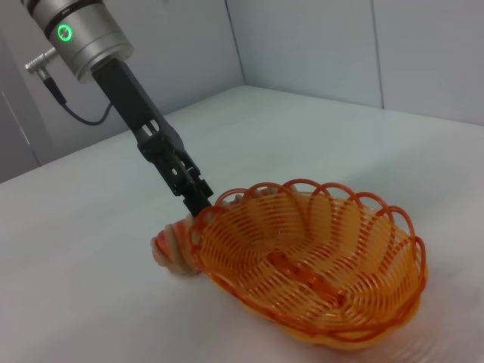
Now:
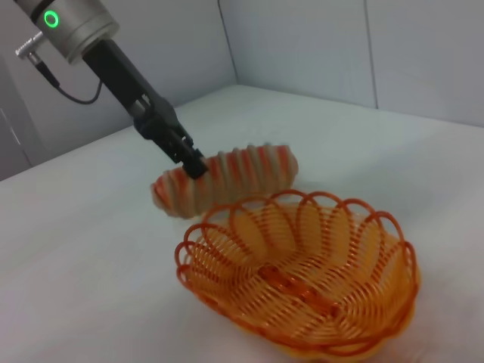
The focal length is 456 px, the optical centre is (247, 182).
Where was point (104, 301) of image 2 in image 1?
[113, 293]
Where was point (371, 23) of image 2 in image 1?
[378, 23]
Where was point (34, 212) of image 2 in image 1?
[43, 208]
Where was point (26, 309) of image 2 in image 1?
[36, 301]
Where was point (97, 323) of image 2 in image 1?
[106, 314]
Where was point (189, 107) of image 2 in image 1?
[196, 107]
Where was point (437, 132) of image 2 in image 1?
[443, 132]
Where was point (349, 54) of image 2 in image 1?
[355, 55]
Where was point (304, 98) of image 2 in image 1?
[310, 99]
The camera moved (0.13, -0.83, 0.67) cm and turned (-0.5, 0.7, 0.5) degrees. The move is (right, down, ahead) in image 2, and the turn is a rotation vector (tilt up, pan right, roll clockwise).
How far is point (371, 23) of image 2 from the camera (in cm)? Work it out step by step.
Same point in image 1: (378, 23)
Lens distortion: small
Without the rotation = (378, 23) rotated by (0.5, -0.7, -0.5) degrees = (371, 18)
Parallax in y = 18 - 23 = -5 px, too small to triangulate
Depth: about 59.3 cm
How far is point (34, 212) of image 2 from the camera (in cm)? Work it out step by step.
Same point in image 1: (43, 208)
Lens distortion: small
Without the rotation = (43, 208) rotated by (0.5, -0.7, -0.5) degrees = (37, 206)
Parallax in y = 206 - 212 = -6 px, too small to triangulate
Depth: about 65.5 cm
